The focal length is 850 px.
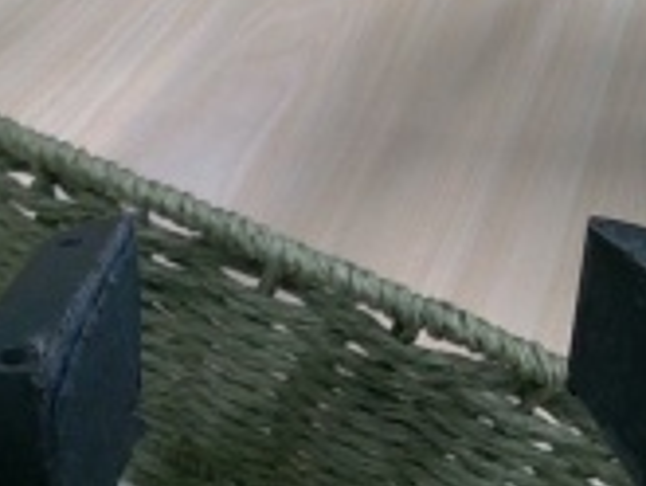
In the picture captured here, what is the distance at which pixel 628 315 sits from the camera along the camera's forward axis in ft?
0.305

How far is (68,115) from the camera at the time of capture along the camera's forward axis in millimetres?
330

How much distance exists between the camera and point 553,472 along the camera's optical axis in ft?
0.560

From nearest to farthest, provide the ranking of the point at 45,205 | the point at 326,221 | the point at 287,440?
the point at 45,205 < the point at 287,440 < the point at 326,221

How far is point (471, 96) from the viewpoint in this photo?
367 mm

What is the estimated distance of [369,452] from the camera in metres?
0.196

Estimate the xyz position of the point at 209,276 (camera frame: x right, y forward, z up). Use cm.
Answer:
(-2.3, 17.1, -0.7)

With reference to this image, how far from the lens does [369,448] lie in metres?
0.195

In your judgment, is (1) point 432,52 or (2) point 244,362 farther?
(1) point 432,52

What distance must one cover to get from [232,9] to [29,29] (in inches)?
3.51

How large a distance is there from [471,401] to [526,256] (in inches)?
6.47

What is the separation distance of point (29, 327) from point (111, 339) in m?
0.014

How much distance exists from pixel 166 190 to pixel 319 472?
0.091m

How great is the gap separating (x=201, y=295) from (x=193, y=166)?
154 millimetres

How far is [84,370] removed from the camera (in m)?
0.079

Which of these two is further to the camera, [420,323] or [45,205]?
[45,205]

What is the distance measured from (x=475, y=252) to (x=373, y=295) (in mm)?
168

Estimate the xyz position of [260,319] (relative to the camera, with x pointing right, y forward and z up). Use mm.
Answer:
(-13, 175, -16)

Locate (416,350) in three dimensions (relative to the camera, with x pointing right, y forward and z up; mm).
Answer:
(17, 161, -20)

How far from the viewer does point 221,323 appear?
0.182m

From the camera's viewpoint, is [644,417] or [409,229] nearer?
[644,417]

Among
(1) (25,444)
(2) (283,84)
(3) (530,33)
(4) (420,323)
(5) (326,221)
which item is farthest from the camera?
(3) (530,33)

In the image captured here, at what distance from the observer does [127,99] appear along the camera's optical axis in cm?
33.9
